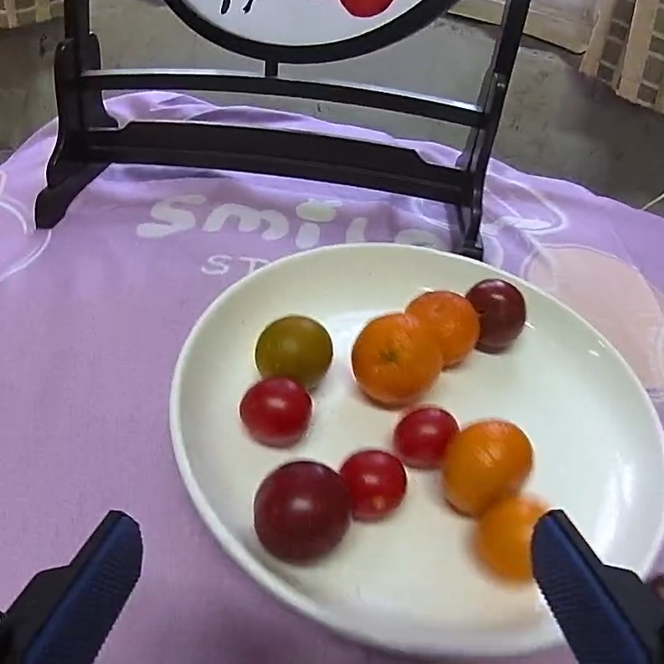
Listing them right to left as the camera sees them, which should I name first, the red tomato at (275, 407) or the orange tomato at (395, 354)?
The orange tomato
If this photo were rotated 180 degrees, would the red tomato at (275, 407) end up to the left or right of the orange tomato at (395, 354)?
Right
